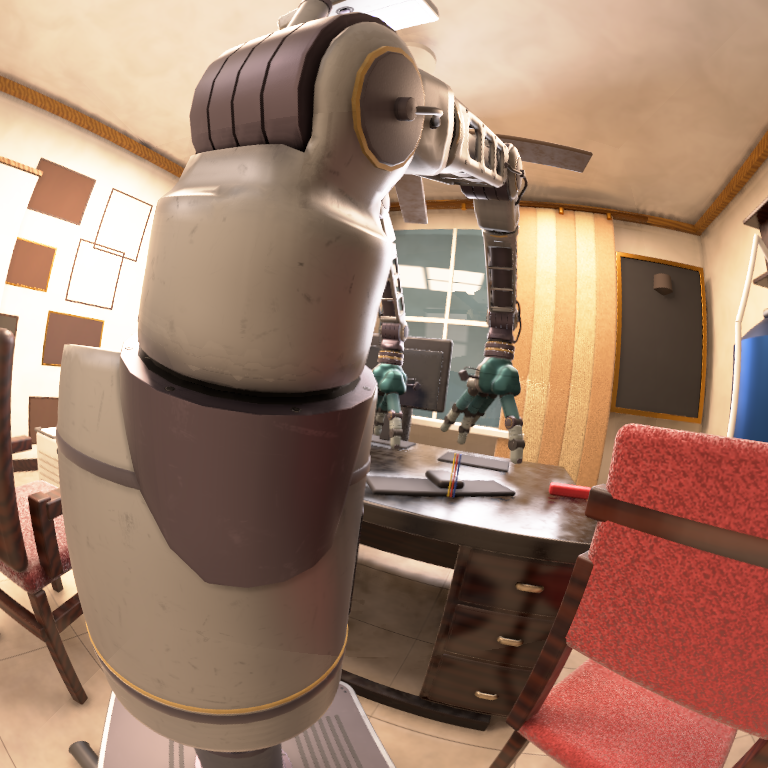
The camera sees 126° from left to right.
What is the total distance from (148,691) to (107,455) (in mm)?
238

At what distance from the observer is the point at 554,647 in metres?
0.410

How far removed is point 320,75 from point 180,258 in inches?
4.40

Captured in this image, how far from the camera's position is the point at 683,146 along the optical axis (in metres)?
1.395

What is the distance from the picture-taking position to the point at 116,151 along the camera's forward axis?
6.540 ft

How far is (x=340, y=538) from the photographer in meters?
0.281

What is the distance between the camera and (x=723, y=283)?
1.861 meters

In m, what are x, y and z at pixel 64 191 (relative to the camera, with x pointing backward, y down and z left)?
(-1.678, -1.588, 2.636)

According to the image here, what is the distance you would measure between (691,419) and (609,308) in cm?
120.3

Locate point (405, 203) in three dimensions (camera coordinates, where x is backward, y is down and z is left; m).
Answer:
(-2.017, -1.153, -0.137)

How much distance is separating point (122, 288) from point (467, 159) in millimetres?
3365

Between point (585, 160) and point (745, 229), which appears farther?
point (745, 229)

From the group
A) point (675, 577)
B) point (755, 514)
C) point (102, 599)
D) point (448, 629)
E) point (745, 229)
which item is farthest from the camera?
point (745, 229)

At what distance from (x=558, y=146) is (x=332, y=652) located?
1.825 m

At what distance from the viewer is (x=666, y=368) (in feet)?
7.314

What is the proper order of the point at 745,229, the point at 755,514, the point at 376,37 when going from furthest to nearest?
the point at 745,229 > the point at 755,514 > the point at 376,37

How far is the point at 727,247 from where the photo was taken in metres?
1.722

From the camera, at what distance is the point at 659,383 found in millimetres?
2252

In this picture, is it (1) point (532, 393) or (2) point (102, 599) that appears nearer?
(2) point (102, 599)

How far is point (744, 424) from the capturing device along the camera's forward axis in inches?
34.26

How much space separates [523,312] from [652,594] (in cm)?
264.2

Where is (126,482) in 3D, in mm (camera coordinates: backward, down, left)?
(-176, 64, 167)

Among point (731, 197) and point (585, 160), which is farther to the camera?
point (731, 197)
